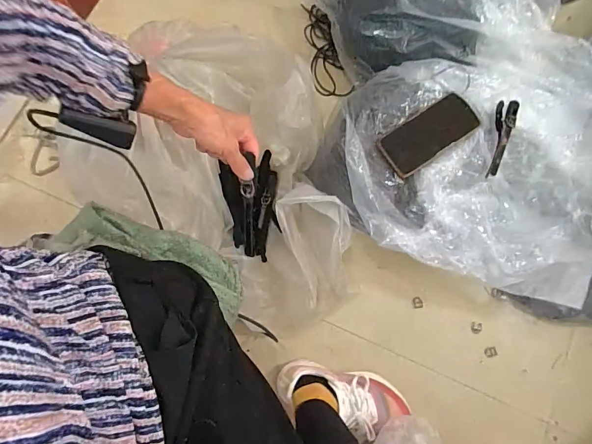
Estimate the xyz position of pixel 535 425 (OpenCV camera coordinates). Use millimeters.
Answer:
(439, 371, 701)

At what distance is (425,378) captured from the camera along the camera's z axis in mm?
721

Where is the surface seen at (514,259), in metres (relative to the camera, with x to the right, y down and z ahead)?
(0.331, 0.057, 0.581)

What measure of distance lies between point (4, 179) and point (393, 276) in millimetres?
809

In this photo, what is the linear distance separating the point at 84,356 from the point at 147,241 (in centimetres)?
22.6

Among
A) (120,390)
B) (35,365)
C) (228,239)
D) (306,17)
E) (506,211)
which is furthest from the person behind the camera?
(306,17)

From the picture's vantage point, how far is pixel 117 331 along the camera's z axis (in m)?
0.290

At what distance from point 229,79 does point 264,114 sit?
0.322 feet

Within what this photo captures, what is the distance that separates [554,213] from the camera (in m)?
0.560

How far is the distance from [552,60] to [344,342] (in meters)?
0.643

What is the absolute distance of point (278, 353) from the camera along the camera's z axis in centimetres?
72.2

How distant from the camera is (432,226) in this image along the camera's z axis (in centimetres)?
59.9

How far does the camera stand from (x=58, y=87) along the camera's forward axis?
0.326 metres

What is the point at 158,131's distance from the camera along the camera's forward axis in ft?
2.173

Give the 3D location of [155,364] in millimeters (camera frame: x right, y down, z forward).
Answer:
(-109, 111, 299)

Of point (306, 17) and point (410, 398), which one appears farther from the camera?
point (306, 17)

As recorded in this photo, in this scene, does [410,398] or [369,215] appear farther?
[410,398]

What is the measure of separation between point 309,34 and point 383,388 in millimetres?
766

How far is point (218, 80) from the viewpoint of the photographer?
0.720m

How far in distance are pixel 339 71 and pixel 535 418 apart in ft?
2.594

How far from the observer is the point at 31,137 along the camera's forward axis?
0.774m

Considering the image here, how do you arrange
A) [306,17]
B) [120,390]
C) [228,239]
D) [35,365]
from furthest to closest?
[306,17], [228,239], [120,390], [35,365]
